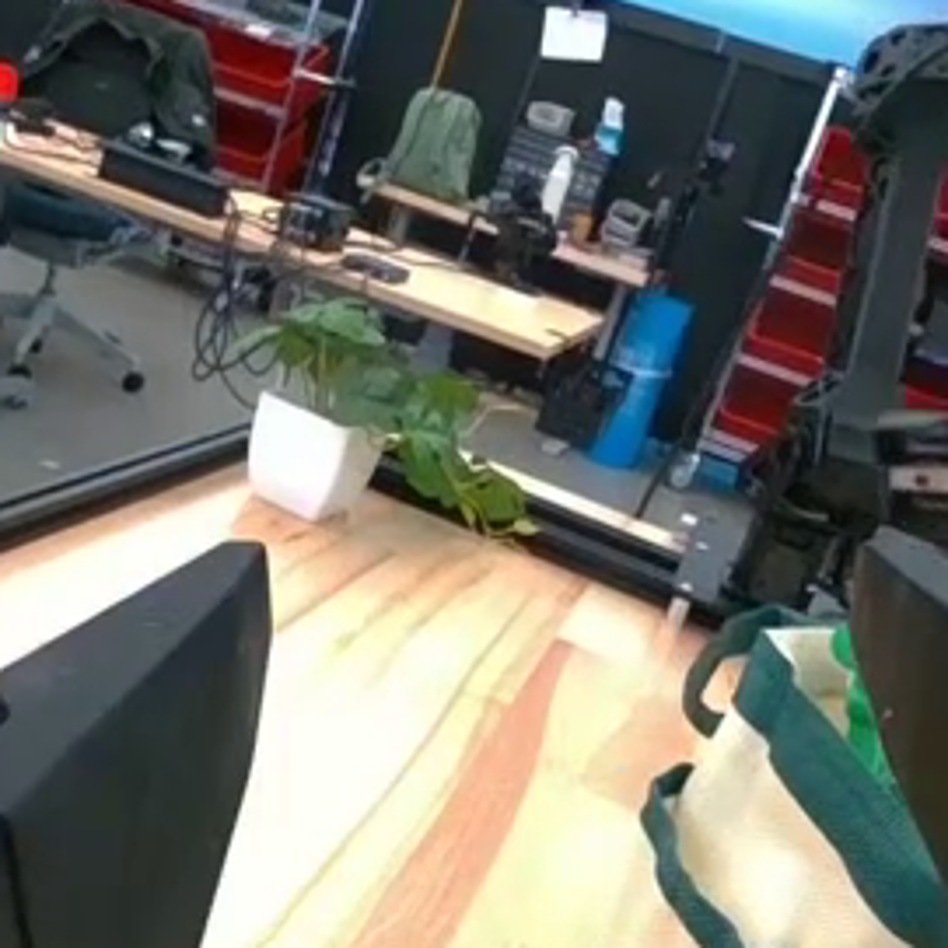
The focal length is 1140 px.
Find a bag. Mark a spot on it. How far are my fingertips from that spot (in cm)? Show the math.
Where the fingertips would meet: pixel (573, 603), depth: about 11.0 cm
Bag: pixel (432, 162), depth: about 400.1 cm
Ahead = object depth - fingertip depth = 400.1 - 11.0 = 389.1 cm
Right of the fingertips: about -13.8 cm
Down from the fingertips: about -87.7 cm
Distance = sqrt(ahead^2 + right^2 + down^2) = sqrt(389.1^2 + (-13.8)^2 + (-87.7)^2) = 399.1 cm
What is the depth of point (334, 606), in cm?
61.2
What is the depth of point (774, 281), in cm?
397.9
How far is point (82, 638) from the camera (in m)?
0.082
